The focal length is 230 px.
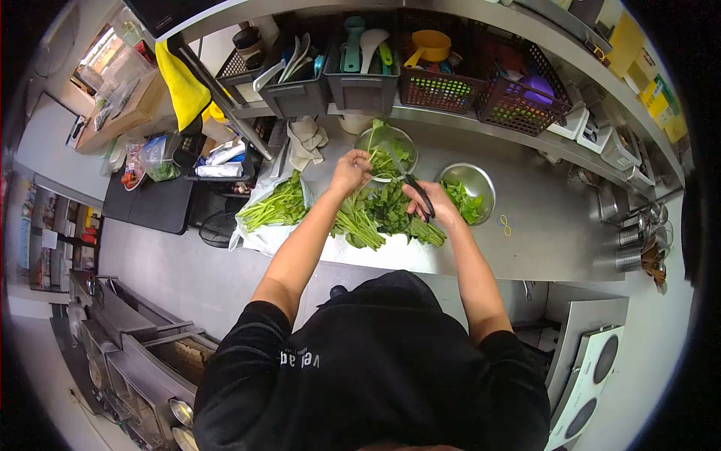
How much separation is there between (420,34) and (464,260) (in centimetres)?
49.4

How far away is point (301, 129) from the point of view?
2.330 ft

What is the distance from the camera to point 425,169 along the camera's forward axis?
0.71 metres

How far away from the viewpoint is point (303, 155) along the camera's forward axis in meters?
0.70

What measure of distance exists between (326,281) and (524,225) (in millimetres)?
1155

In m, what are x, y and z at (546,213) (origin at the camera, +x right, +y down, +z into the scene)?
(0.806, -0.064, 0.686)

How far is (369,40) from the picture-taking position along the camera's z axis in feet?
1.28

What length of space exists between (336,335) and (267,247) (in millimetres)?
420

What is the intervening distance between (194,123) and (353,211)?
20.26 inches

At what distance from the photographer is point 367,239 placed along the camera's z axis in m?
0.65

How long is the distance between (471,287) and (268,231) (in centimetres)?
55.5

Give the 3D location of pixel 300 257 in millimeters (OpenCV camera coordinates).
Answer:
(-83, 49, 389)

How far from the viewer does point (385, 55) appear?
389 millimetres

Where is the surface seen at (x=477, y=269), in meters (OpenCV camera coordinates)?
(0.240, 0.075, 0.379)

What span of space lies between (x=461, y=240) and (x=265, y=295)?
355mm

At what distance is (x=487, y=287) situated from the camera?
0.36 metres

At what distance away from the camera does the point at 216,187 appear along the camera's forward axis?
1.03 metres

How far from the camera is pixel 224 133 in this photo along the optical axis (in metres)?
0.86
